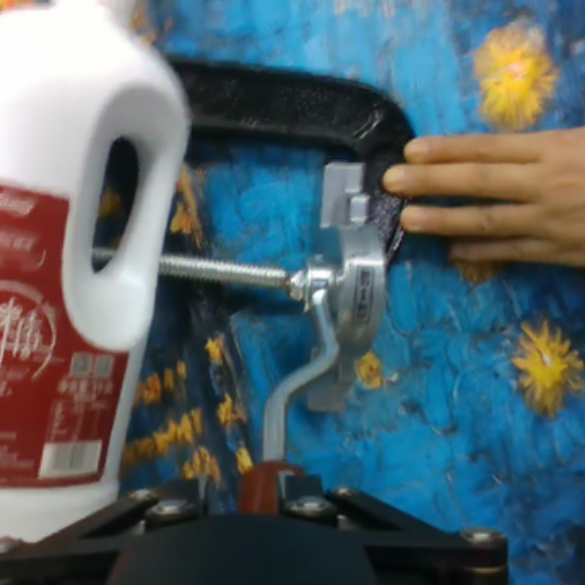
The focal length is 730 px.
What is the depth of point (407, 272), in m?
0.47
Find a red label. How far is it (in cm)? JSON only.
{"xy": [25, 387], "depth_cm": 33.4}
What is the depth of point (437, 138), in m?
0.44
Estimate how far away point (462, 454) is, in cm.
46.9
